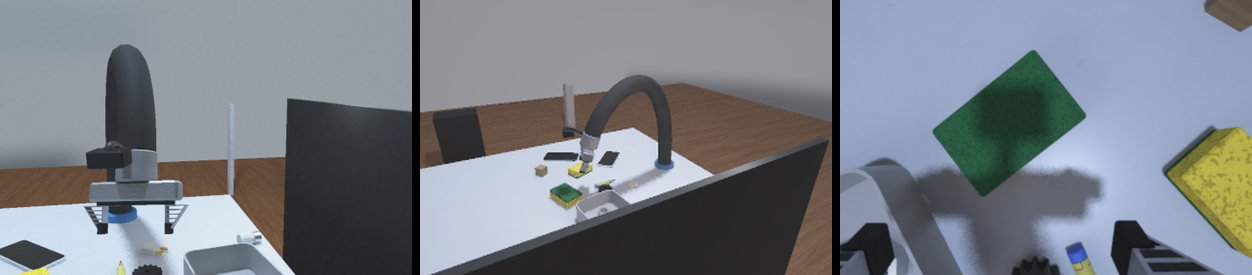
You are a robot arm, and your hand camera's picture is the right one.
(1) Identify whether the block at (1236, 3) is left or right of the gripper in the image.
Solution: right
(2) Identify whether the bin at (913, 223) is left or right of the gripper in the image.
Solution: left
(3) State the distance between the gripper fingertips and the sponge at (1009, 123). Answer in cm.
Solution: 11.2 cm
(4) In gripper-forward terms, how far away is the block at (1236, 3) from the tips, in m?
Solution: 0.139 m
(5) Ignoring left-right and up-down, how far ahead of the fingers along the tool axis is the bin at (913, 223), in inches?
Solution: 3.4 in
